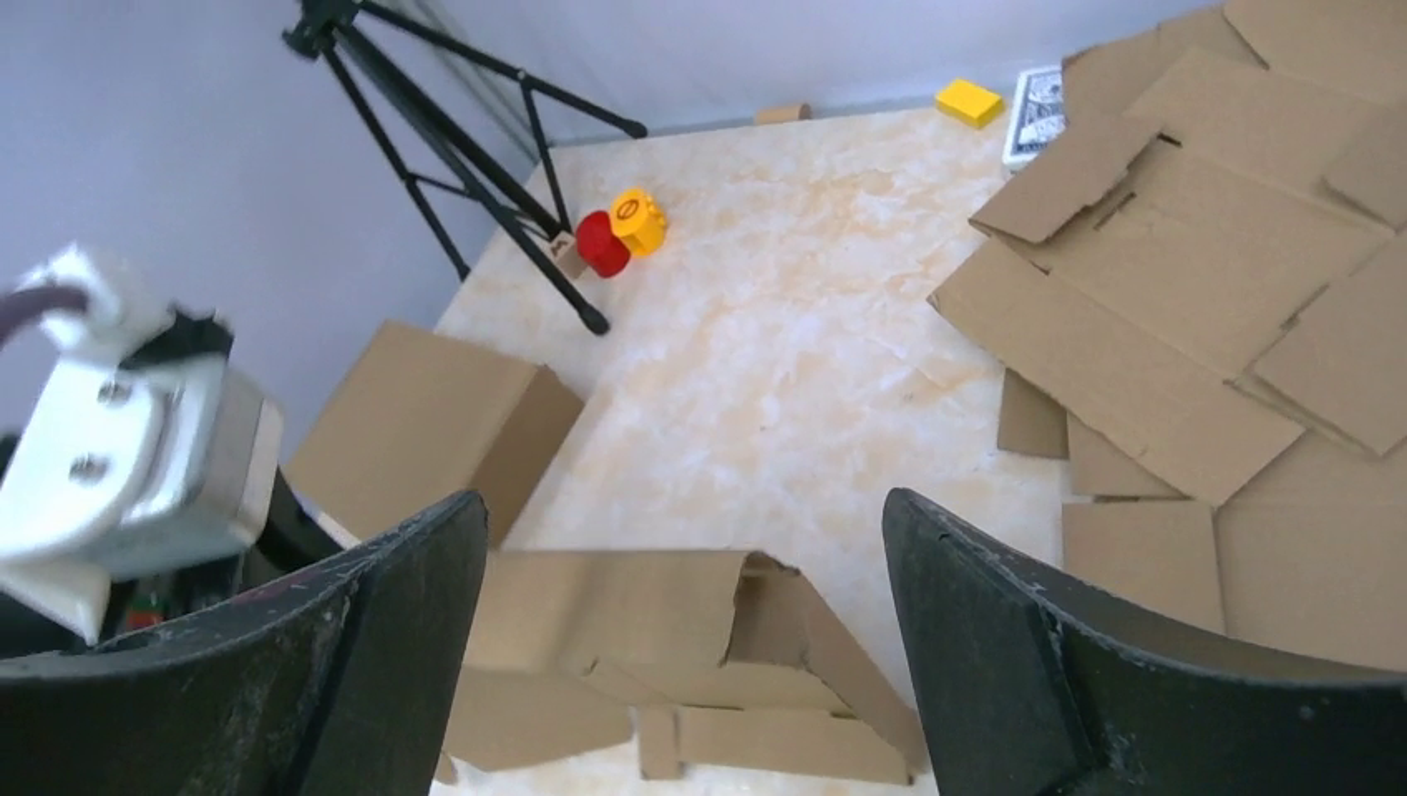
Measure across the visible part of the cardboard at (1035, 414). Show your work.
Real size ≈ 3.6 cm
Edge pixels: (1031, 454), (1038, 390)
Size in the image = √((1038 − 1031)² + (454 − 390)²) = 64 px
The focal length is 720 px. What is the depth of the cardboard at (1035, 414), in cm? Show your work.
Depth = focal length × real size / size in the image = 720 × 3.6 / 64 = 40.5 cm
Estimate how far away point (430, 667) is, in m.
0.115
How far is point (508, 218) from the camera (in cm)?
60.0
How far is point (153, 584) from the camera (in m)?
0.184
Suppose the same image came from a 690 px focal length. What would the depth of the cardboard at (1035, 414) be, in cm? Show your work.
Depth = focal length × real size / size in the image = 690 × 3.6 / 64 = 38.8 cm
